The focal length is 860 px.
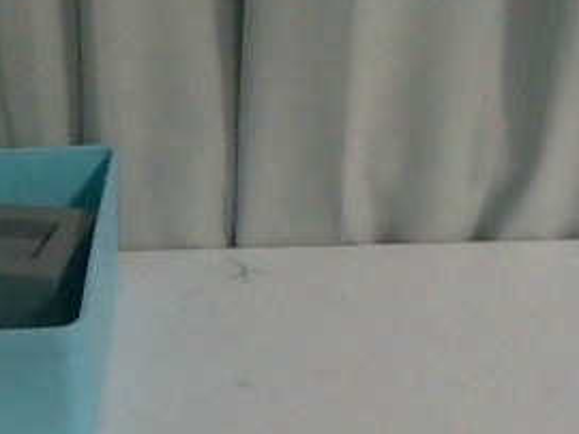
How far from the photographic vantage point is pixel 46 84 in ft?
1.963

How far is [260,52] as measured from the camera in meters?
0.605

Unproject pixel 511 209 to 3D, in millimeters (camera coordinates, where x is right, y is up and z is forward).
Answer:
(177, 5, 710)

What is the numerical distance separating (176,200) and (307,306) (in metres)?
0.136

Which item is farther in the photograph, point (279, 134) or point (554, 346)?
point (279, 134)

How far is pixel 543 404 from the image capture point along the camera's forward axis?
53.5 centimetres

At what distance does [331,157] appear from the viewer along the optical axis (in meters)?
0.659

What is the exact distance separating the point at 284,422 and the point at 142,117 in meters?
0.252

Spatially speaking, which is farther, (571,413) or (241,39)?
(241,39)

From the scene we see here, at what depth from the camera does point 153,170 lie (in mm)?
655

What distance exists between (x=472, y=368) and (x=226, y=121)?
25.1 centimetres

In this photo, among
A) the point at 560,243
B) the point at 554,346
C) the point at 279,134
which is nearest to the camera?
the point at 554,346

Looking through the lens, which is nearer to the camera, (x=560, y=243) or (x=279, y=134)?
(x=279, y=134)

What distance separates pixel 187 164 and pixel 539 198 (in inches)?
11.10

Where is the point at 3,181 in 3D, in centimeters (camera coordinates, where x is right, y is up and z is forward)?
(-20.8, 2.6, 60.7)

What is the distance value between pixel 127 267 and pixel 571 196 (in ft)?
1.179

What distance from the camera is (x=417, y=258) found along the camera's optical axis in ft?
2.267

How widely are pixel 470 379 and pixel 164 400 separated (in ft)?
0.643

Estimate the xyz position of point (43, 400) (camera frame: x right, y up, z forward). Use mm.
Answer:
(-126, -94, 424)

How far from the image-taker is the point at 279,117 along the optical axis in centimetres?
63.5

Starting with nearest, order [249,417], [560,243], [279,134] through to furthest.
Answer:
1. [249,417]
2. [279,134]
3. [560,243]

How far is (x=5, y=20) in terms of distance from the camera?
0.569 metres

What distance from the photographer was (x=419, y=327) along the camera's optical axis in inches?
23.77
